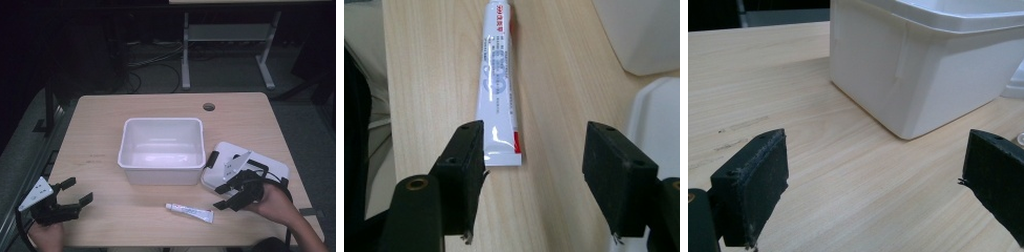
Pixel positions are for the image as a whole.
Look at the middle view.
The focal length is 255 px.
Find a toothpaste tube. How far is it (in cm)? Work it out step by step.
Position in the image: (498, 74)
Edges: (488, 2), (501, 165)
Apparent size = √((501 - 488)² + (165 - 2)²) = 164 px
Actual size ≈ 12.0 cm
Distance = focal length · actual size / apparent size = 255 · 12.0 / 164 = 18.7 cm
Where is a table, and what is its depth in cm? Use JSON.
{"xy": [554, 69], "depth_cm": 18.8}
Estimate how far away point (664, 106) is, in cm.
14.1
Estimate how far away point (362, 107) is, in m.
0.287
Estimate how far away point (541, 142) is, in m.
0.172
